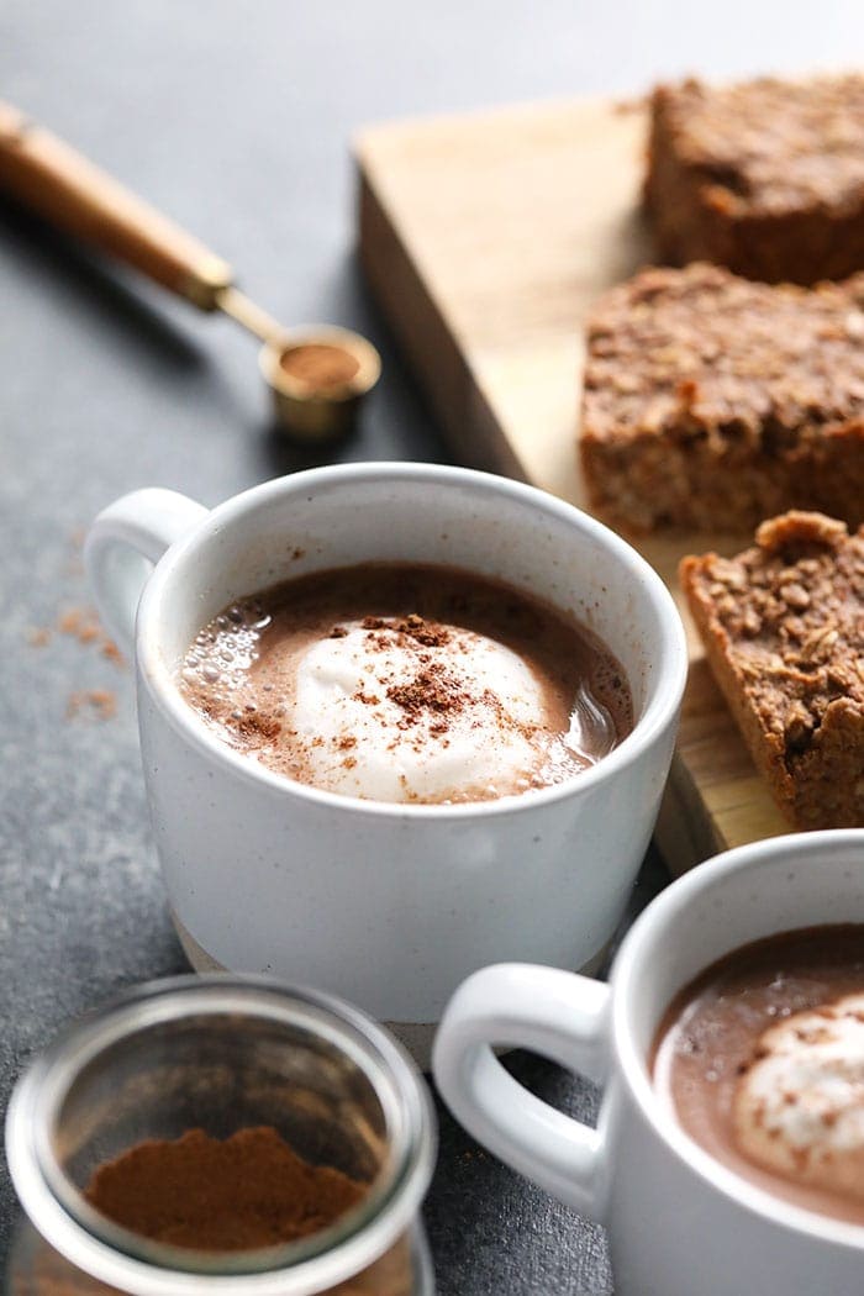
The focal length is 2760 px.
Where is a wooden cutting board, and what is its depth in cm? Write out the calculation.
Pixel: (517, 348)
Opposite edges: (449, 121), (725, 847)
Size in the image = √((725 − 449)² + (847 − 121)²) = 777 px
Actual size ≈ 18.5 cm
Distance from the camera = focal length × actual size / size in the image = 2760 × 18.5 / 777 = 65.7 cm
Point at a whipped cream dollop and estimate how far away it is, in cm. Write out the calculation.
Pixel: (416, 714)
Opposite edges: (294, 697), (548, 733)
Size in the image = √((548 − 294)² + (733 − 697)²) = 257 px
Actual size ≈ 4.3 cm
Distance from the camera = focal length × actual size / size in the image = 2760 × 4.3 / 257 = 46.2 cm
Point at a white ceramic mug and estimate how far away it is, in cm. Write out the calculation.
Pixel: (375, 853)
Opposite edges: (158, 490), (573, 967)
Size in the image = √((573 − 158)² + (967 − 490)²) = 632 px
Actual size ≈ 10.4 cm
Distance from the camera = focal length × actual size / size in the image = 2760 × 10.4 / 632 = 45.4 cm
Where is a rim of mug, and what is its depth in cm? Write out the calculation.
Pixel: (438, 473)
Opposite edges: (138, 621), (686, 659)
Size in the image = √((686 − 138)² + (659 − 621)²) = 549 px
Actual size ≈ 9.1 cm
Distance from the camera = focal length × actual size / size in the image = 2760 × 9.1 / 549 = 45.7 cm
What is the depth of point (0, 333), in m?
0.673
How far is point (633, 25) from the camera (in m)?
0.815
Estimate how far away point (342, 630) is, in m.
0.490
